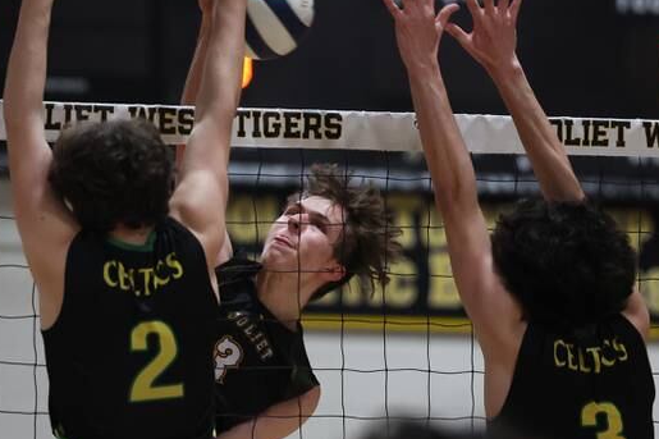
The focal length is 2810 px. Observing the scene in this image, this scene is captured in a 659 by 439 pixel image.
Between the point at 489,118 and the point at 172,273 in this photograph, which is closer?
the point at 172,273

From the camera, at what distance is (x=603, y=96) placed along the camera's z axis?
13170 mm

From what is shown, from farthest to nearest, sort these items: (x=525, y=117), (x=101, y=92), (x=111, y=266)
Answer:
(x=101, y=92), (x=525, y=117), (x=111, y=266)

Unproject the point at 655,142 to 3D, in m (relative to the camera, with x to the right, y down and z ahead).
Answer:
(0.98, -0.23, 8.45)

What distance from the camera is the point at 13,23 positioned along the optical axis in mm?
12467

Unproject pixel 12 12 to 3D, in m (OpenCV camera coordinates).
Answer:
(-1.42, -0.93, 12.54)

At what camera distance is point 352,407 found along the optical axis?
1356 centimetres

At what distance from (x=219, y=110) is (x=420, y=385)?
7.30 m

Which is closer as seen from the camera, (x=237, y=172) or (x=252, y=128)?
(x=252, y=128)

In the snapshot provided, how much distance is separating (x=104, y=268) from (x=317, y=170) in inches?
126

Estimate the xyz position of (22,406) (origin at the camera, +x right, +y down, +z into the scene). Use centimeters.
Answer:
(-144, 87, 1313)

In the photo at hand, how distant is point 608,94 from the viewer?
13178 mm

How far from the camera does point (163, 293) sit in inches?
229

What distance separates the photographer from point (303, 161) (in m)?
12.6

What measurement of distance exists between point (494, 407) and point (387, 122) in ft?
7.78

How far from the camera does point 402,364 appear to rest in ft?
45.4

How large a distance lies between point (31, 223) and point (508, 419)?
106cm

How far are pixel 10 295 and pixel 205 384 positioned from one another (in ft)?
24.3

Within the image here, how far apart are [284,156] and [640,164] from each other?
1.73m

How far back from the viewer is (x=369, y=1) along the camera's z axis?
12983 millimetres

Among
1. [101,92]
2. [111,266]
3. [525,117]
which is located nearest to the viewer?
[111,266]

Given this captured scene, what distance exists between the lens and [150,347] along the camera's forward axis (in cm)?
576

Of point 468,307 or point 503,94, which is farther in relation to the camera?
point 503,94
